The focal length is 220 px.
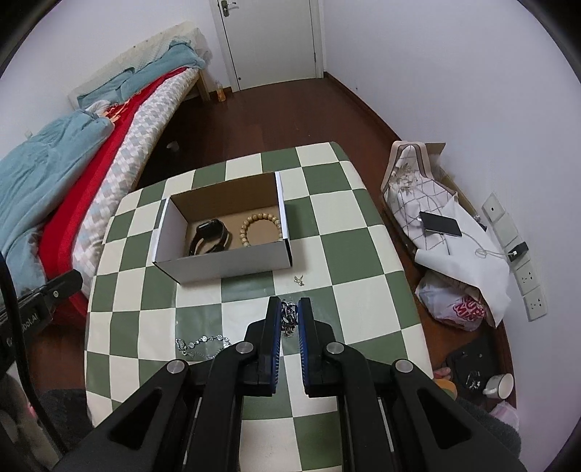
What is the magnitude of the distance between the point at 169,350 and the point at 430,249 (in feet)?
2.26

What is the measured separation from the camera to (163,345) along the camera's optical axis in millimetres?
268

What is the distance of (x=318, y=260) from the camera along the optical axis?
31.4 centimetres

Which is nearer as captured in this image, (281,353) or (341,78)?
(281,353)

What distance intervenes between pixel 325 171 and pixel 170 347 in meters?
0.40

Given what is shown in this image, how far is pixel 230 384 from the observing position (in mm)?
56

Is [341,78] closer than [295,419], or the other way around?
[295,419]

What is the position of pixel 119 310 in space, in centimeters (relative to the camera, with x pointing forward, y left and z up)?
(30.1, 30.1, -11.2)

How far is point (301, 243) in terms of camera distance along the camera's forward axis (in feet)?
1.09

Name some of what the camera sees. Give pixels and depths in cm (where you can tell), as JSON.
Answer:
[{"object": "black watch", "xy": [210, 234], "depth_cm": 34.2}, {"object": "silver chain bracelet", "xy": [289, 320]}, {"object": "open cardboard box", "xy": [225, 263], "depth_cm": 27.7}, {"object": "wooden bead bracelet", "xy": [261, 226]}, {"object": "small metal charm", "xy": [299, 279], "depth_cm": 30.2}, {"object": "sparkling silver bracelet", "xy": [202, 344]}]

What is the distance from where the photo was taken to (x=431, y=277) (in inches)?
24.81

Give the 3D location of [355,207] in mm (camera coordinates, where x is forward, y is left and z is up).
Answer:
(354, -109, 65)

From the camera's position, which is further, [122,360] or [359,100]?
[359,100]

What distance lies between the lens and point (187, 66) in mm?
1187

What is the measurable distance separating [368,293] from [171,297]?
0.29m

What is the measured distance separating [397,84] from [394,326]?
47.37 inches

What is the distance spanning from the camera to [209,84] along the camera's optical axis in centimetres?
168.4

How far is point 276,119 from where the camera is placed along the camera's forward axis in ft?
4.56
